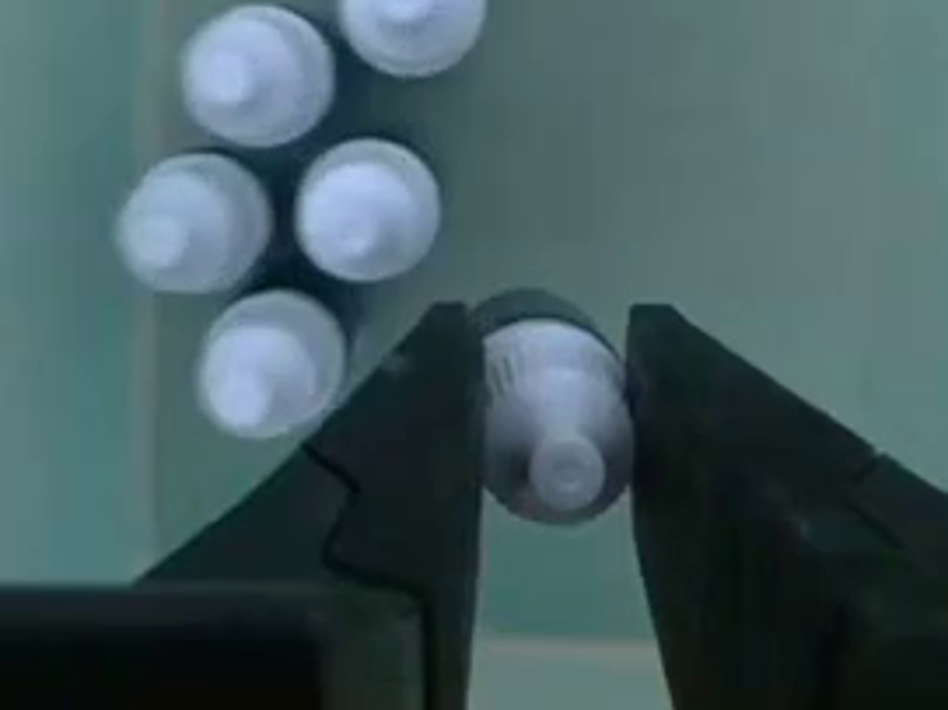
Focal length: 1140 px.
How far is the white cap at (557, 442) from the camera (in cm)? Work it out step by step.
True size ≈ 1.7 cm
Opposite edges: (557, 320), (557, 522)
Size in pixels = 522 − 320 = 202 px
Distance = focal length × true size ÷ size in pixels = 1140 × 1.7 ÷ 202 = 9.6 cm
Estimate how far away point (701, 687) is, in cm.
8.3
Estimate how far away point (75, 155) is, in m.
0.176
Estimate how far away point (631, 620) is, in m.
0.182
